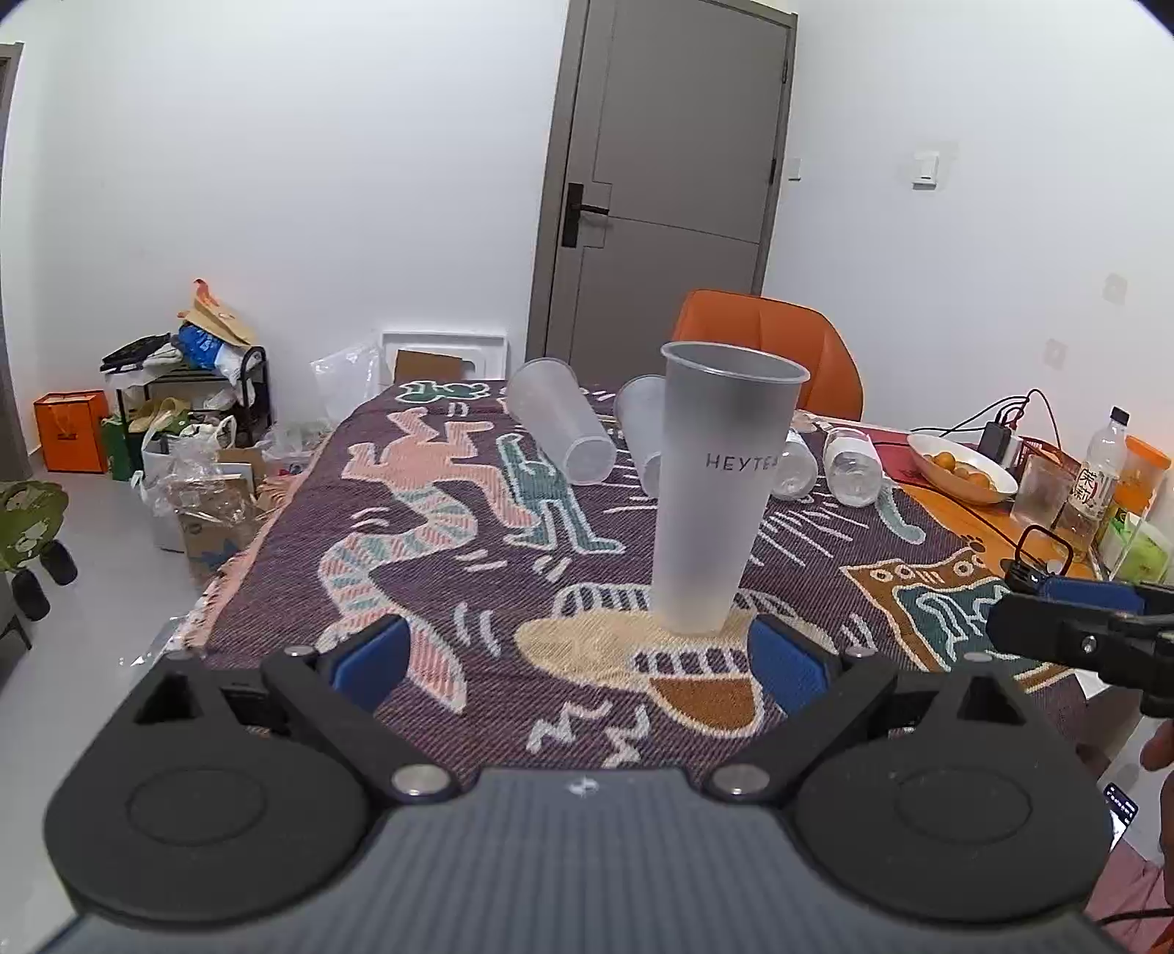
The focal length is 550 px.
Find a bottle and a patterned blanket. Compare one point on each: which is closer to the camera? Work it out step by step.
Bottle: pixel (797, 461), depth ≈ 52.1 cm
Patterned blanket: pixel (430, 511), depth ≈ 43.6 cm
Compare the depths: 43.6 < 52.1
Closer to the camera: patterned blanket
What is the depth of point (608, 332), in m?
1.901
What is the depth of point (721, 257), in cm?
183.2
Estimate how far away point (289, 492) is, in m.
0.450
